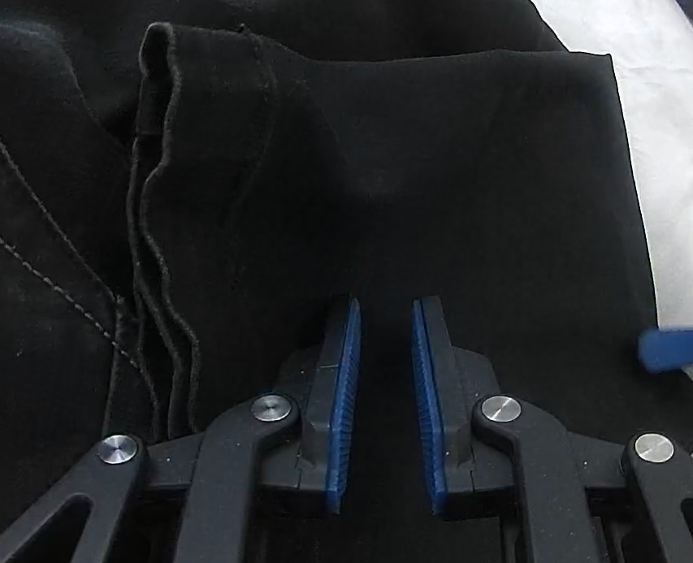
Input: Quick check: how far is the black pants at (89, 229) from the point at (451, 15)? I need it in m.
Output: 0.149 meters
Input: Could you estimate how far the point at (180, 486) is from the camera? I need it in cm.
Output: 7.1 centimeters
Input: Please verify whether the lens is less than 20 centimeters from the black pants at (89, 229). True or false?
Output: true
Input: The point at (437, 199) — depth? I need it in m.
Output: 0.150 meters
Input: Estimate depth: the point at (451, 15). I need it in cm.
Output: 16.8 centimeters
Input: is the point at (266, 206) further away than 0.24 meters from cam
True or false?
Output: false
